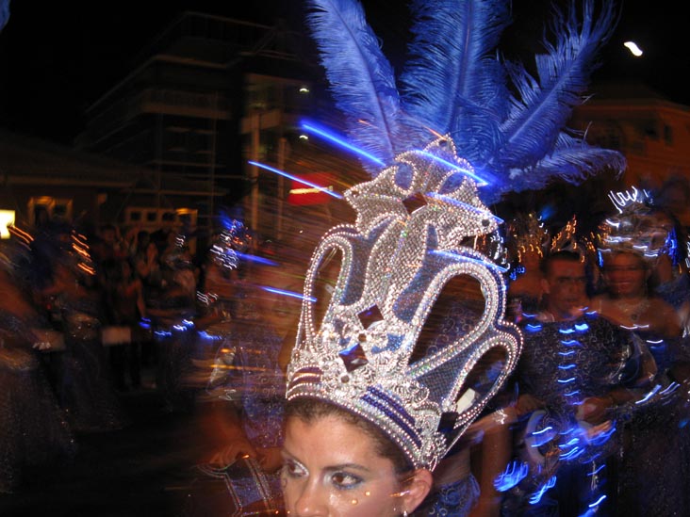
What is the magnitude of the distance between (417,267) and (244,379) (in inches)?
71.4

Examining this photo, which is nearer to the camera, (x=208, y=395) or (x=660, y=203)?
(x=208, y=395)

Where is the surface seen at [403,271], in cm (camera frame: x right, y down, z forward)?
(16, 4, 211)

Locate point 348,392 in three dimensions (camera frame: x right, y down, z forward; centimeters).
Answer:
(1, 33, 197)

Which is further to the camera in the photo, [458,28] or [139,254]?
[139,254]

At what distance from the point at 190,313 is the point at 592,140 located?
6.31 m

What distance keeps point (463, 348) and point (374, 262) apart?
331mm

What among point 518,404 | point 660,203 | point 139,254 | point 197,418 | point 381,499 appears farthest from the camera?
point 139,254

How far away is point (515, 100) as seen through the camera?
8.60ft

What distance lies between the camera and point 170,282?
930 centimetres

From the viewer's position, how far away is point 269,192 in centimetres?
512

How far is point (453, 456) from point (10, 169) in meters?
9.81

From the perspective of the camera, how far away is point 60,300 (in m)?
7.59

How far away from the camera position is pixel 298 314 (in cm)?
333

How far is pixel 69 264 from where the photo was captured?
7562 millimetres

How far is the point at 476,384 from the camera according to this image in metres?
2.14

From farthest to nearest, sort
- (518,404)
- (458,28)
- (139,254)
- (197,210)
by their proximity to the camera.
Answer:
(197,210) > (139,254) > (518,404) > (458,28)

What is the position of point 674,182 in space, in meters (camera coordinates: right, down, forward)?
(2.39, -0.55, 5.73)

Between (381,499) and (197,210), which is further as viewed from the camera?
(197,210)

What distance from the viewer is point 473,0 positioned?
247 centimetres

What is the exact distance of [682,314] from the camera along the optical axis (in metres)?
4.58

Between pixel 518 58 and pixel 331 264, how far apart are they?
1.08 meters

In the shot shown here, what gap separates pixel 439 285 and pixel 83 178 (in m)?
10.4
